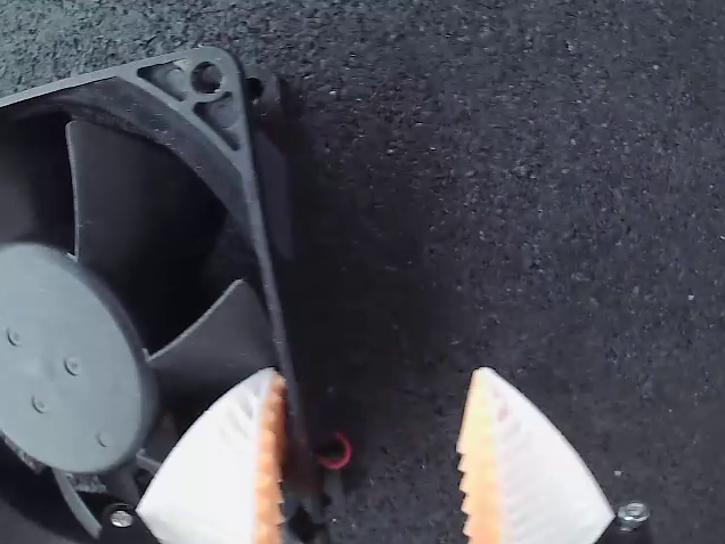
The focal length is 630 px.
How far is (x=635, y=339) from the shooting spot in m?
0.118

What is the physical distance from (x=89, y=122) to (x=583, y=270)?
0.093 meters

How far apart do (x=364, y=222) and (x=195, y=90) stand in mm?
46

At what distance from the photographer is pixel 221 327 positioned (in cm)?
9.6

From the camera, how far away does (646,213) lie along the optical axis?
0.368ft

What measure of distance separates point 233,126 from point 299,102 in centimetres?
3.3

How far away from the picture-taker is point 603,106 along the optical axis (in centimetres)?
10.8

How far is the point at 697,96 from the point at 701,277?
38 mm

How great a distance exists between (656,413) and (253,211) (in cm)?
9.6

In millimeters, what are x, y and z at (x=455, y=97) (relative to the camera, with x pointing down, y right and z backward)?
(-32, 17, -111)

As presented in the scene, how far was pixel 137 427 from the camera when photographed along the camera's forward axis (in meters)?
0.096

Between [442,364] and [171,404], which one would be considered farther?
[442,364]

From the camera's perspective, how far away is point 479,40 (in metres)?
0.108

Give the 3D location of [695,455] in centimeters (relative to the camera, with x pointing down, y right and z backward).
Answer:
(4.3, 7.9, -12.3)

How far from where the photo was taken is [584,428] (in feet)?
0.404

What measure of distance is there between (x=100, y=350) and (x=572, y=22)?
4.05 inches

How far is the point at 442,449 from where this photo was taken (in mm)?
127

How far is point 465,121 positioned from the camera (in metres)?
0.111

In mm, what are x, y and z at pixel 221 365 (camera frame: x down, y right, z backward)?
(15, -23, -100)
